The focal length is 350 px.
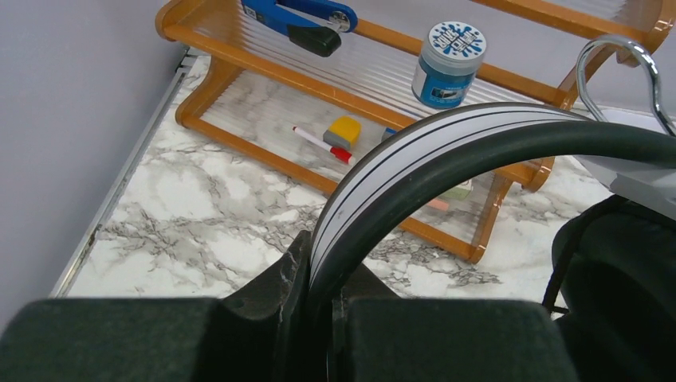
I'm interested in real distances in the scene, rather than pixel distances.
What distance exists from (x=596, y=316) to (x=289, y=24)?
1.373 ft

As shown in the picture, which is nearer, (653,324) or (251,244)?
(653,324)

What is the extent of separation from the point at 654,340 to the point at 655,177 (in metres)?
0.077

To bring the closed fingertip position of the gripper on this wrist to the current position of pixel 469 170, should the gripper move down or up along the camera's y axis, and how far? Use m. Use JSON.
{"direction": "up", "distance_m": 0.024}

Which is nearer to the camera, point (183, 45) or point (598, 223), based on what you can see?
point (598, 223)

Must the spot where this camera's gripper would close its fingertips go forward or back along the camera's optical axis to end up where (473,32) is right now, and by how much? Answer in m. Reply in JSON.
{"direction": "forward", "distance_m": 0.202}

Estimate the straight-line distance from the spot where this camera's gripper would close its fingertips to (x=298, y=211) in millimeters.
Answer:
353

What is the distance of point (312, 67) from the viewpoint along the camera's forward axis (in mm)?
438

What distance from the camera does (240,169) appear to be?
1.735 feet

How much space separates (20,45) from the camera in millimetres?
380

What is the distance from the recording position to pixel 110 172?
0.541 metres

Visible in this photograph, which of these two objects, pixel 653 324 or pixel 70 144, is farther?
pixel 70 144

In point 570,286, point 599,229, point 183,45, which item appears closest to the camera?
point 599,229

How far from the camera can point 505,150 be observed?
0.077 metres

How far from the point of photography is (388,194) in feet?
0.267

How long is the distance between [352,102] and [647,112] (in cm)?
57.4

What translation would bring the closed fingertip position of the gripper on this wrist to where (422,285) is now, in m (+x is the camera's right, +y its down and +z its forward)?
(0.113, 0.100, 0.304)

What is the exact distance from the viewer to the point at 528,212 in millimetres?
508

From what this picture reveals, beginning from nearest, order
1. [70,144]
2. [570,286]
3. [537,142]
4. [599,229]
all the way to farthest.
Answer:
[537,142] < [599,229] < [570,286] < [70,144]

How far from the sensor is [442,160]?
0.080m

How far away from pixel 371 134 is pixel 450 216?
6.96 inches

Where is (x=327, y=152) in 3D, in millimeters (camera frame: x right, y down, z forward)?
(-22, -67, 539)

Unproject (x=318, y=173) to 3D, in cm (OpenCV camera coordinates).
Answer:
(-3.4, -3.3, 52.4)

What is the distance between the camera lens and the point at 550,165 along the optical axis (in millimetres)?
340

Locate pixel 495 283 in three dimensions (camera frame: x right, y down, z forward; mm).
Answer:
(205, 118, 456)

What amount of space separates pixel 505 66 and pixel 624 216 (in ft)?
1.758

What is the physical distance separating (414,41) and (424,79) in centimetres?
9.1
